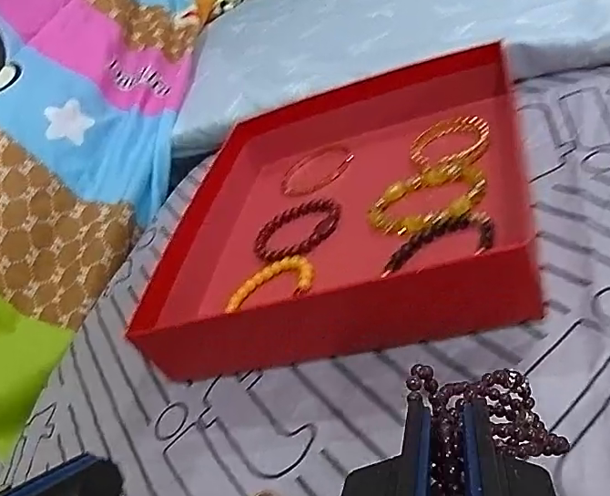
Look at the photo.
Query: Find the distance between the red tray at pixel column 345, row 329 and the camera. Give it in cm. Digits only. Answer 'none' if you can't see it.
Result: 28.2
